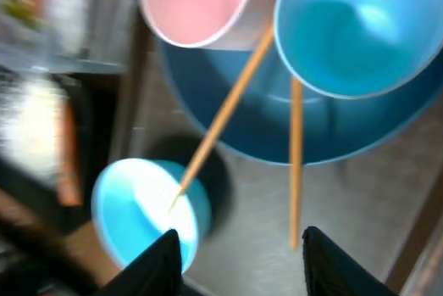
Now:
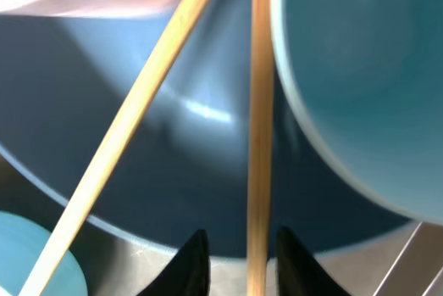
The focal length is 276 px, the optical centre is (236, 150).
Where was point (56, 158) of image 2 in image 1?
[205, 121]
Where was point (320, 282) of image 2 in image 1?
on the gripper
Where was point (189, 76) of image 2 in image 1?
[270, 83]
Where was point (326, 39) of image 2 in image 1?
[347, 53]
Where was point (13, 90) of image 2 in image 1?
[190, 91]
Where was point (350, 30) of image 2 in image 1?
[362, 46]
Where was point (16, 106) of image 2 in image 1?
[191, 97]
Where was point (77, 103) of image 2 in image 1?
[214, 98]
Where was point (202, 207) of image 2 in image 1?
[273, 151]
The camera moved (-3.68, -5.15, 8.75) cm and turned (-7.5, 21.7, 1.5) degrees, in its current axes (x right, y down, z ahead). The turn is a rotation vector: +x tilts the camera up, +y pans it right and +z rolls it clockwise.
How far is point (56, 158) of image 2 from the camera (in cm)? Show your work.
In image 1: (205, 121)
Lens distortion: small
Without the rotation = (205, 121) rotated by (7.5, -21.7, -1.5) degrees = (85, 80)
Parallax in y = 80 - 158 = -78 px
Pixels from centre = 80 - 150 = -70 px
Depth = (focal length * move down - pixels from centre * move ahead) / parallax = (276 * (-5.15) - (-70) * 8.75) / (-78) = (-1421.4 - (-612.5)) / (-78) = -808.9 / (-78) = 10.4 cm
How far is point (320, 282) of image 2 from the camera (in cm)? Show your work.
In image 1: it moves with the camera, so can't triangulate
Estimated depth ~ 6.3 cm
